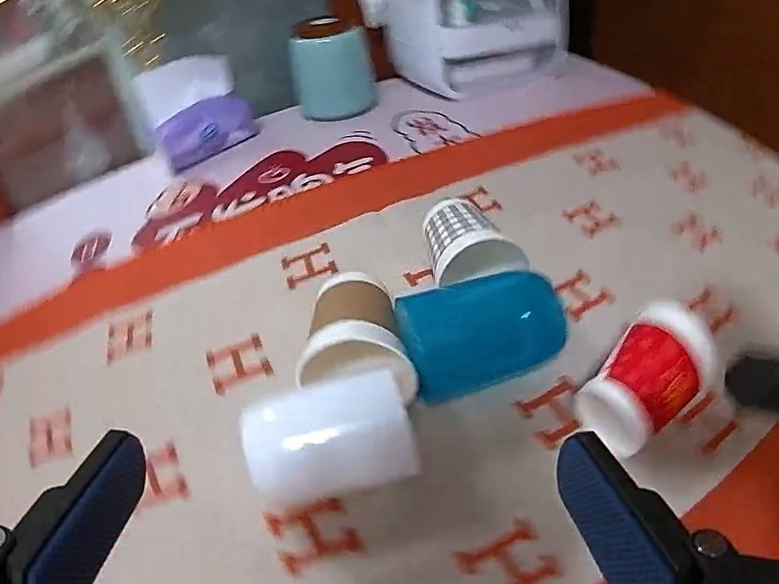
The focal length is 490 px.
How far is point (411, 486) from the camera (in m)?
0.274
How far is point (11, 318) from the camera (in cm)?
45.4
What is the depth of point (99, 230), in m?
0.549
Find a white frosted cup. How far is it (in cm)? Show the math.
Location: (337, 435)
Opposite edges: (245, 459), (408, 419)
Apparent size = sqrt((408 - 245)^2 + (459 - 419)^2) = 168 px
Actual size ≈ 8.9 cm
Distance from the camera = focal length * actual size / apparent size = 490 * 8.9 / 168 = 26.0 cm
